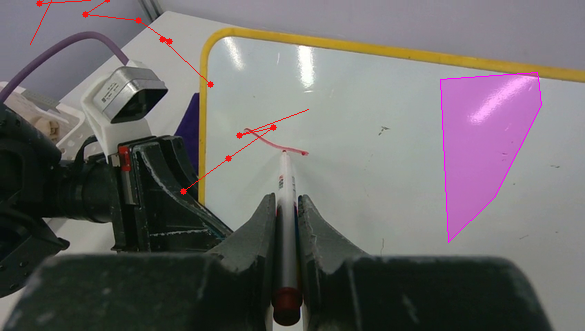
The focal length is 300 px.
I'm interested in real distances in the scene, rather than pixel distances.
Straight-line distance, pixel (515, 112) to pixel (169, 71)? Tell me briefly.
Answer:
The distance is about 57 centimetres.
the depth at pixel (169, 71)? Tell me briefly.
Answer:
It's 58 centimetres away.
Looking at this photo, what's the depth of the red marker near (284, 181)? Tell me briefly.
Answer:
16 centimetres.
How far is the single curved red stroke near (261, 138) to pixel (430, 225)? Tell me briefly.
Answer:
About 14 centimetres, straight-line.
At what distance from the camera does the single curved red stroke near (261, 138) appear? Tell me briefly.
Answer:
Estimated at 22 centimetres.
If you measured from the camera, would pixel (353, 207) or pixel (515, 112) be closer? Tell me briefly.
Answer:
Pixel (515, 112) sits closer.
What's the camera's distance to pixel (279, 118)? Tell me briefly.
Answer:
It's roughly 21 centimetres from the lens.
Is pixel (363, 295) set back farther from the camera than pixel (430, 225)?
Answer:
no
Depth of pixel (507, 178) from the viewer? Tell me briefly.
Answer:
Around 19 centimetres.
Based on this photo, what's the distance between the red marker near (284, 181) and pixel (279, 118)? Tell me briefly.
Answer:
~6 centimetres
